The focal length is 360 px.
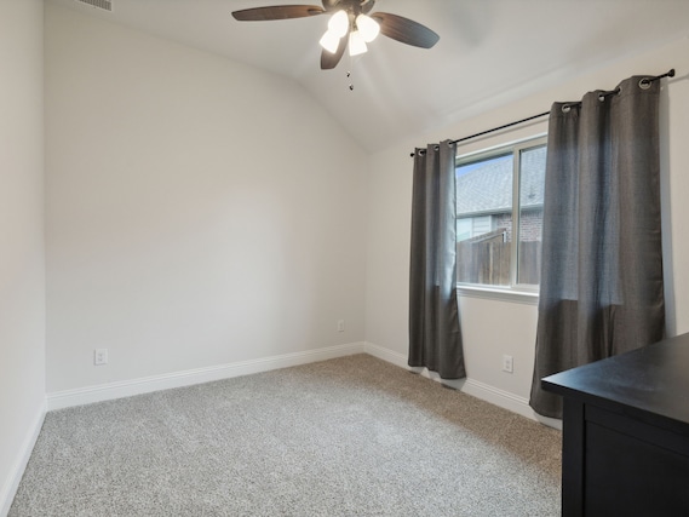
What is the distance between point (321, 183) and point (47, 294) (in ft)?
7.87

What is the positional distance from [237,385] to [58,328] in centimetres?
133

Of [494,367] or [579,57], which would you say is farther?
[494,367]

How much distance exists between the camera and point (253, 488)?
169 cm

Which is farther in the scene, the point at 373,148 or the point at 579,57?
the point at 373,148

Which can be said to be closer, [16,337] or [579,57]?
[16,337]

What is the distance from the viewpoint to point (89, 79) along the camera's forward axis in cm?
255

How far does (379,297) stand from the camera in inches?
150

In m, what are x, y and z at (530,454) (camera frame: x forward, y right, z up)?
(1.98, 1.03, -1.08)

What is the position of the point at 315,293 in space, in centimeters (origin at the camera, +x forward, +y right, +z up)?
(365, -30, -36)

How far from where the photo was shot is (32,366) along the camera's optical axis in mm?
2083

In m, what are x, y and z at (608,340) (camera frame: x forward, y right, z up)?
(1.99, 1.46, -0.46)

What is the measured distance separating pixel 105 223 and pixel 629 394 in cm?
305

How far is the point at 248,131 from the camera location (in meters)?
3.23

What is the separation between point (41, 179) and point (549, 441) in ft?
11.7

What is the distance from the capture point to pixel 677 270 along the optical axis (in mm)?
1798

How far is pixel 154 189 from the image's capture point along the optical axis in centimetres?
281

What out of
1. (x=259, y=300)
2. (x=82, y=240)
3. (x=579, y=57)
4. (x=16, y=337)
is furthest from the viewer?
(x=259, y=300)

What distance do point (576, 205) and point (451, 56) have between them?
4.23ft

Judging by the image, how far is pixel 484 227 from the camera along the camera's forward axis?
287 centimetres

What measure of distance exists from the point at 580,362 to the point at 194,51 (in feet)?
11.8

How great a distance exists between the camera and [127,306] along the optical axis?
2720 mm

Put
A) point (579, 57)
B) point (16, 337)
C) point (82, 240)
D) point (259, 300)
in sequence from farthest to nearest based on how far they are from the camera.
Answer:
point (259, 300), point (82, 240), point (579, 57), point (16, 337)
